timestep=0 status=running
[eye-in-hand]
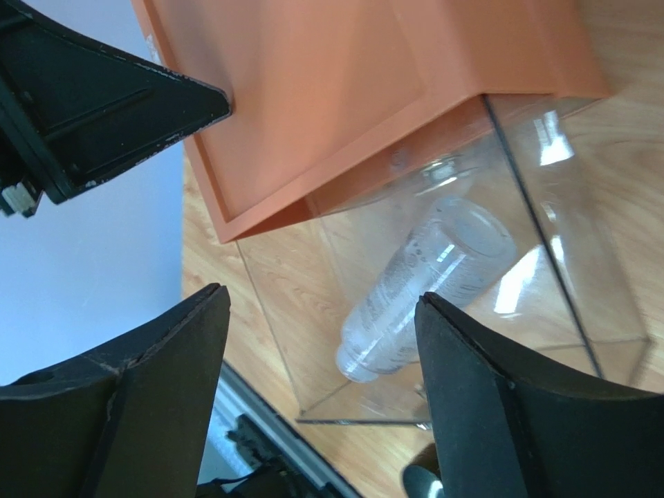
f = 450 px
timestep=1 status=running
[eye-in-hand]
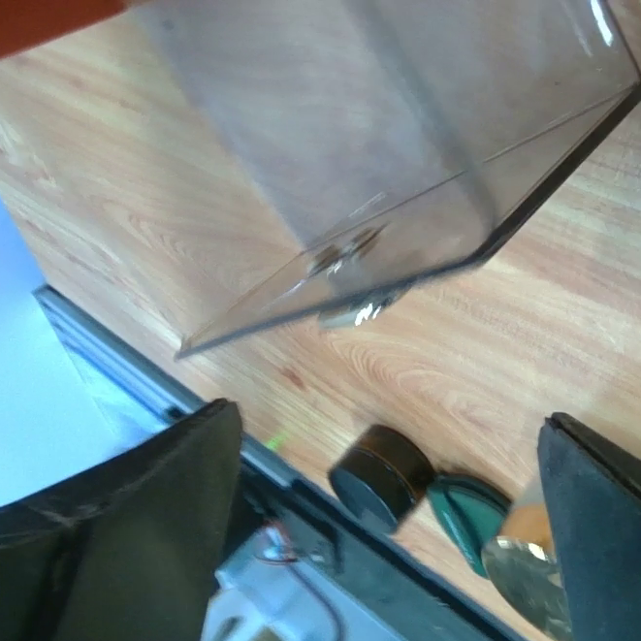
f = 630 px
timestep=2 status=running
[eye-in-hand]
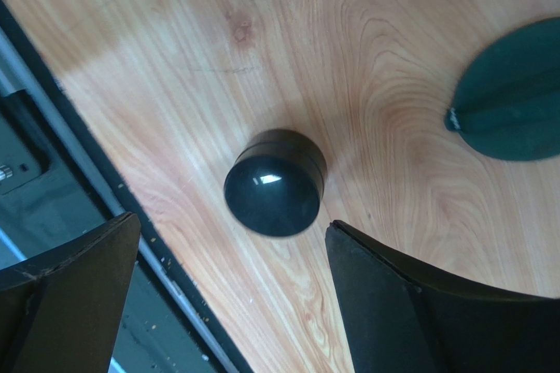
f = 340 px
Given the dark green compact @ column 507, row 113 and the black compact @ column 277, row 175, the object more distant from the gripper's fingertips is the dark green compact.
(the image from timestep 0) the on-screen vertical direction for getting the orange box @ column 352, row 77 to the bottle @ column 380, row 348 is down
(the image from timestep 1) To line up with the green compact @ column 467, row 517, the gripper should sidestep right.
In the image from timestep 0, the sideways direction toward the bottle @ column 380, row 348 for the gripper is right.
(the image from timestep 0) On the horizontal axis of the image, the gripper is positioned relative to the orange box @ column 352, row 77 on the left.
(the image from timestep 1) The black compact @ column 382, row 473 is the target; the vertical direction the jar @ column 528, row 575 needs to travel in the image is up.
